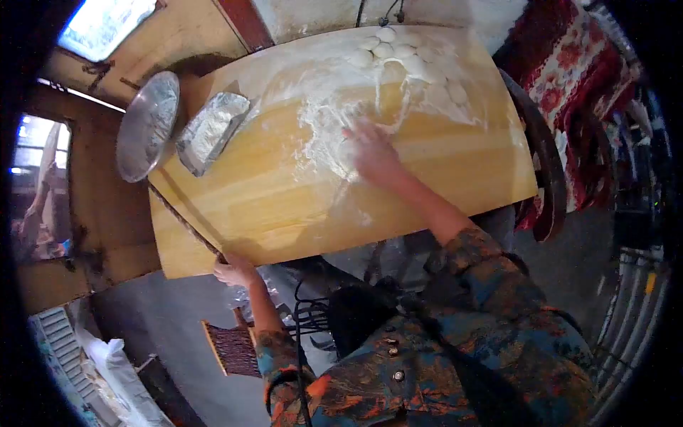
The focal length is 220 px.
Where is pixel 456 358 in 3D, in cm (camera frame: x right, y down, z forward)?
(12.1, 15.6, 17.4)

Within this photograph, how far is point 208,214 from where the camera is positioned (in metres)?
0.492

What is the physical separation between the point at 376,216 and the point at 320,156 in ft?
0.595

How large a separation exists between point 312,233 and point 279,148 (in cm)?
21.0

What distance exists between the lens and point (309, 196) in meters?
0.480

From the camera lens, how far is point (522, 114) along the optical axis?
1.513ft

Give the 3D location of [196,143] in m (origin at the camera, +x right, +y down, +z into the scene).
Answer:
(-0.383, -0.181, 0.458)

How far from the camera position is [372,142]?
424mm

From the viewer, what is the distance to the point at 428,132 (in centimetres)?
47.7

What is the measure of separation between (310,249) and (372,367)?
11.81 inches

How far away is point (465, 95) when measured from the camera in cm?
46.7

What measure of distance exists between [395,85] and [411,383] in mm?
588

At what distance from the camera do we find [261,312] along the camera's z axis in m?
0.404

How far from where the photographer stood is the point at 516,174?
0.467m

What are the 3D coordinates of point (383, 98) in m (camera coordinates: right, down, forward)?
(0.097, -0.277, 0.474)

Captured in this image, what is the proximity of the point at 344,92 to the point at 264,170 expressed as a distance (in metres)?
0.266

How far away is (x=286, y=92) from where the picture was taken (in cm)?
47.4
